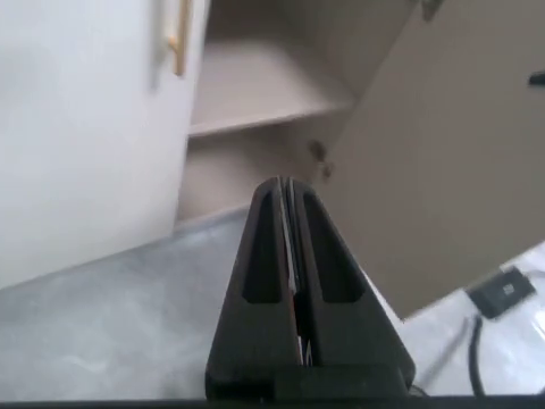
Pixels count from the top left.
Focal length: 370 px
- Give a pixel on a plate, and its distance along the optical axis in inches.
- No plate in view, so I can't say.
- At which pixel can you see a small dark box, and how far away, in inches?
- (505, 292), 43.0 inches
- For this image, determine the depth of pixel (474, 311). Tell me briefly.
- Looks like 41.4 inches.
